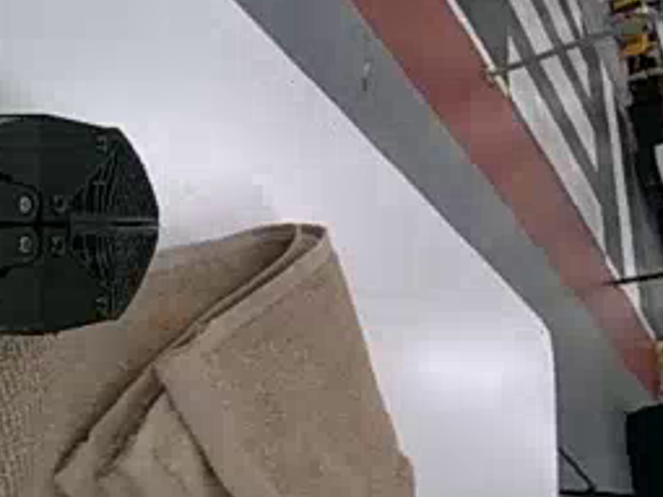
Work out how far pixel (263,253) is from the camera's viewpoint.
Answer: Maybe 29.6 cm.
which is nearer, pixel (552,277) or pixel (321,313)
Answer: Pixel (321,313) is closest.
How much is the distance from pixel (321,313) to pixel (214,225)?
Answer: Roughly 7.6 cm in a straight line.
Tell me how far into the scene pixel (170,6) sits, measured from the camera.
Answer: The camera is 30.8 cm from pixel (170,6).
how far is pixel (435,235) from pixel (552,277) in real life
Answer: Just about 338.7 cm.
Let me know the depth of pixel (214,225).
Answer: Its depth is about 30.7 cm.
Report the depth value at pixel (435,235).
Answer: I'd say 51.9 cm.
